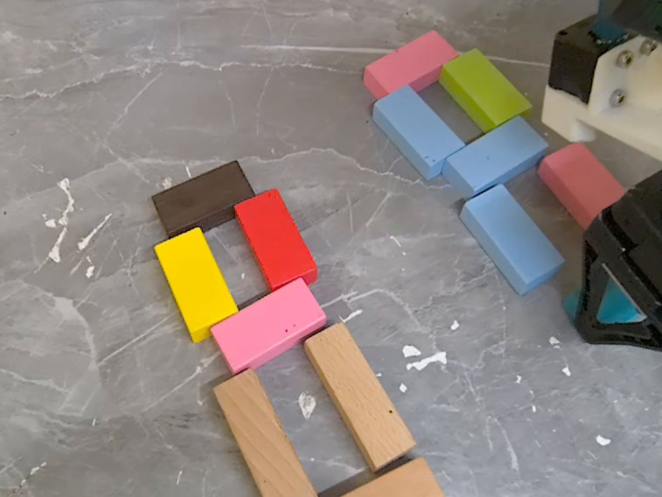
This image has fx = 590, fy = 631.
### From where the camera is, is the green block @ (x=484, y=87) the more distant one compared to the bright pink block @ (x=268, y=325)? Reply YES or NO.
YES

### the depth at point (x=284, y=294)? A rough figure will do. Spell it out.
thirty-three centimetres

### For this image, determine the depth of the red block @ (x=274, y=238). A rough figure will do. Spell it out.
thirty-five centimetres

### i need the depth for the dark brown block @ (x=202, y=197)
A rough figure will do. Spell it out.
thirty-six centimetres

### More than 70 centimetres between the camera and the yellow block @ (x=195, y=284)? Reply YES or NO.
NO

